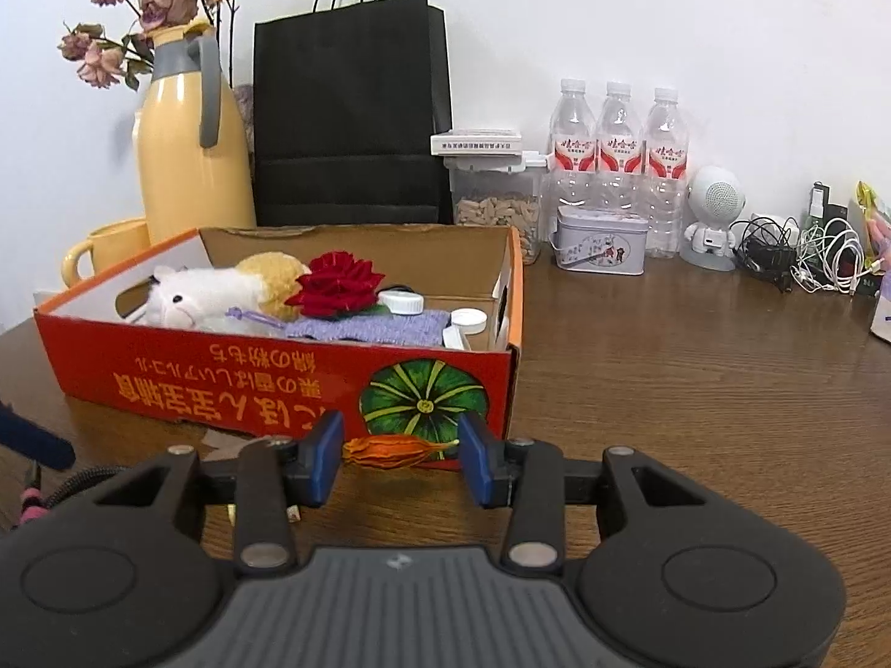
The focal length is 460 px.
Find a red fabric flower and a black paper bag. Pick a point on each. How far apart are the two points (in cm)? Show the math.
Red fabric flower: pixel (339, 288), depth ≈ 26.7 cm
Black paper bag: pixel (351, 116), depth ≈ 52.4 cm
Gap in the image plane ≈ 22.9 cm
Depth gap = 52.4 - 26.7 = 25.7 cm
Distance = sqrt(gap in the image plane^2 + depth gap^2) = sqrt(22.9^2 + 25.7^2) = 34.4 cm
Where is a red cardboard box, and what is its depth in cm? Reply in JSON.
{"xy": [216, 391], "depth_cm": 22.9}
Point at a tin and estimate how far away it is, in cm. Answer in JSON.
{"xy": [599, 239], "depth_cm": 47.0}
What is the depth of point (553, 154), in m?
0.527
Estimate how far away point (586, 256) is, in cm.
48.0
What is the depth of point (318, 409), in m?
0.216
